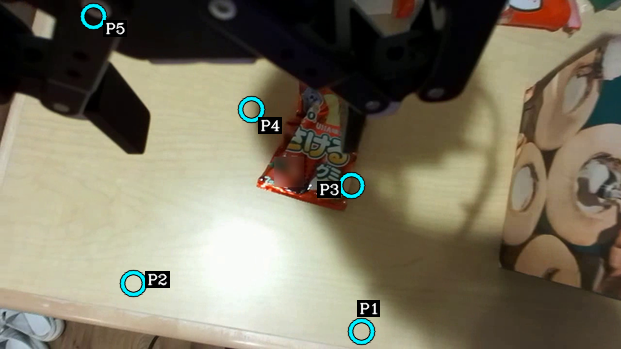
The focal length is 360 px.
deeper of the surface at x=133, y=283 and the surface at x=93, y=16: surface at x=133, y=283
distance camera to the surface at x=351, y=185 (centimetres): 40.8
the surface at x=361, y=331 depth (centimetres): 38.8
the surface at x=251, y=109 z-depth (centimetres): 41.5
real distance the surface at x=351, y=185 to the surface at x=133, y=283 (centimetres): 26.3
